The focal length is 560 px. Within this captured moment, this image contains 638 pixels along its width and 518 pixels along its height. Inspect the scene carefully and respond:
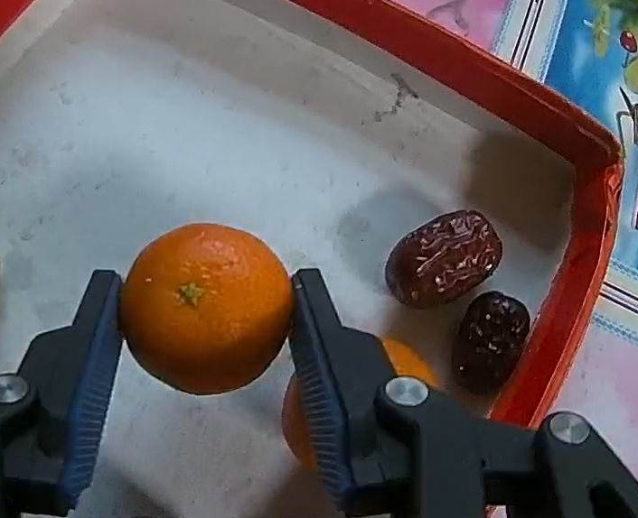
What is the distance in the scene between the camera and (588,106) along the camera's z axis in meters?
0.170

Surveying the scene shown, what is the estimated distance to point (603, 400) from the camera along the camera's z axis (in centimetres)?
14.1

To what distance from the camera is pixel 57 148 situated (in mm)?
157

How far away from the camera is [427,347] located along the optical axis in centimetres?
14.3

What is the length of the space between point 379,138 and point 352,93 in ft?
0.056

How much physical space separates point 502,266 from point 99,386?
10.9 centimetres

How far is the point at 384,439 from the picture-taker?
0.079 metres

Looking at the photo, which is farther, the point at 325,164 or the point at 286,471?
the point at 325,164

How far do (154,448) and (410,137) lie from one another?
4.41 inches

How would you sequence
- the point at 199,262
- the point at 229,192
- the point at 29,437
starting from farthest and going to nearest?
the point at 229,192, the point at 199,262, the point at 29,437

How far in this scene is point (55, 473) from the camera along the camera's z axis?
65mm

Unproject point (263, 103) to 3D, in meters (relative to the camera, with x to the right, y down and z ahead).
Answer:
(-0.016, -0.047, 0.163)

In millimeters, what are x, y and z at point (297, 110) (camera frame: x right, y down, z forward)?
(-6, -44, 163)

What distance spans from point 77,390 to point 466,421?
2.29 inches

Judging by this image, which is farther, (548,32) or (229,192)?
(548,32)

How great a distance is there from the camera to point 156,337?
0.327ft

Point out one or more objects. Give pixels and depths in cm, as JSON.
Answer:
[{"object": "orange", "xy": [206, 307], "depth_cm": 9.9}, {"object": "red-rimmed white tray", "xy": [385, 12], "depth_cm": 14.4}]

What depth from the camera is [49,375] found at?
7.9 centimetres
